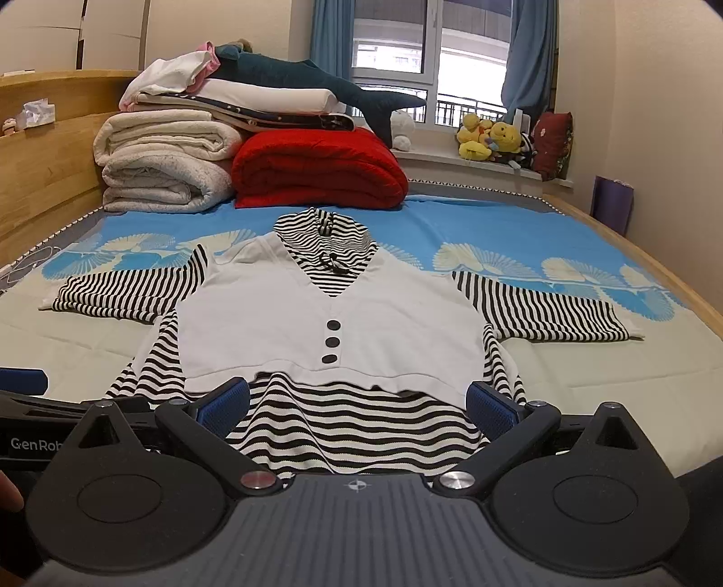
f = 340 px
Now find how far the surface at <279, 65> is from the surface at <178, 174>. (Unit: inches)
~21.9 inches.
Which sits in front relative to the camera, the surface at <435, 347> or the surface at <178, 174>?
The surface at <435, 347>.
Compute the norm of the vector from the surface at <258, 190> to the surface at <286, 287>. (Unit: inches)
~23.2 inches.
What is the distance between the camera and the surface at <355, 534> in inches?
~1.7 inches.
